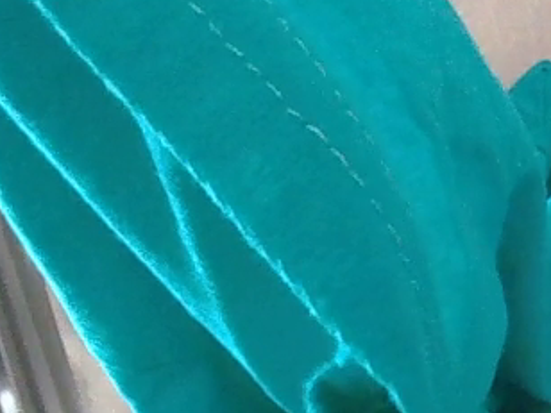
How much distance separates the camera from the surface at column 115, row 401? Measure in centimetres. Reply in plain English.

The distance from the camera to the surface at column 115, row 401 is 36 cm.

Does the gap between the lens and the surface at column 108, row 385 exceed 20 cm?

Yes

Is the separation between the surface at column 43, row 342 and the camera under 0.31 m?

No

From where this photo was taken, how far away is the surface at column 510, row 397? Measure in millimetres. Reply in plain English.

Measured from the camera, the surface at column 510, row 397 is 229 mm away.

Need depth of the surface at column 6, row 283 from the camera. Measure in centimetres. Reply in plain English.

The distance from the camera to the surface at column 6, row 283 is 43 cm.

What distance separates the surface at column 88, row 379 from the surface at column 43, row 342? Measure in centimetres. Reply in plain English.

distance from the surface at column 88, row 379 to the surface at column 43, row 342 is roughly 4 cm

